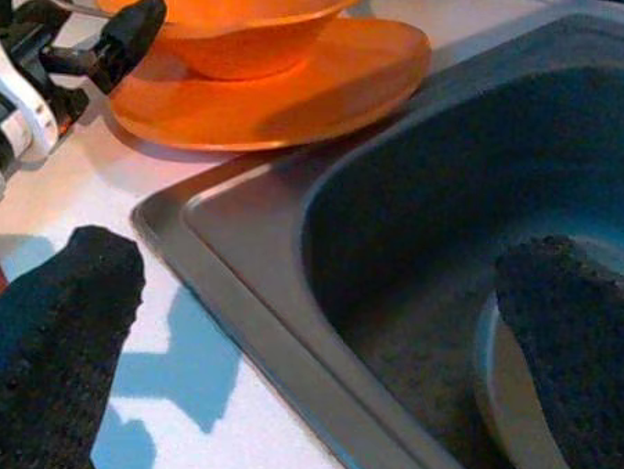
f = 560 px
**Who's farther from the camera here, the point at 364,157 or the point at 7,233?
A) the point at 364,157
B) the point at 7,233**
A)

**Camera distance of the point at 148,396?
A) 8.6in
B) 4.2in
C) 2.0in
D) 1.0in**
A)

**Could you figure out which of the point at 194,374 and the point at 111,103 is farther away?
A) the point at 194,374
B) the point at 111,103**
B)

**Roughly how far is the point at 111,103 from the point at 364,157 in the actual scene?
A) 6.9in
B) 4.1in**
A)

